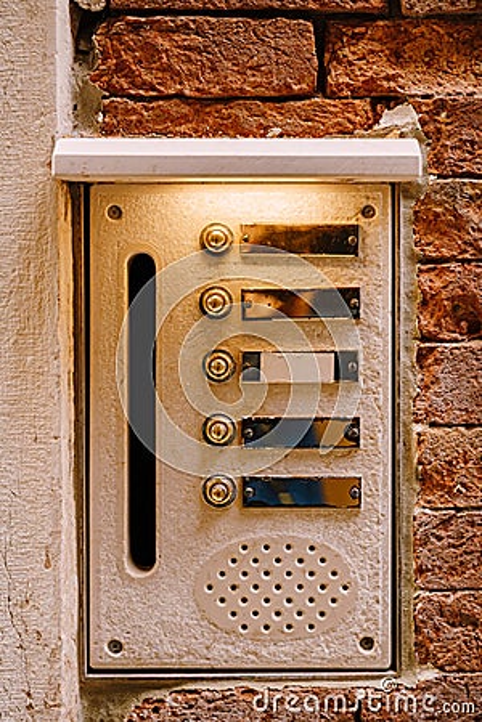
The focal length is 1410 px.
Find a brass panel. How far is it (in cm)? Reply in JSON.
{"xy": [301, 239], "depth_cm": 98.1}
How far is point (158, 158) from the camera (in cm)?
90.6
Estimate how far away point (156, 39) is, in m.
0.980
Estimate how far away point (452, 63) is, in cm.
98.7
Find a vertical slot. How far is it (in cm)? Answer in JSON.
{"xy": [143, 411], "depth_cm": 99.1}
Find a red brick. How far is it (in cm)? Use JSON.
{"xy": [236, 117], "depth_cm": 98.3}
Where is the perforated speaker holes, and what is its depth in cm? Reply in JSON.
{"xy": [275, 588], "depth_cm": 98.9}
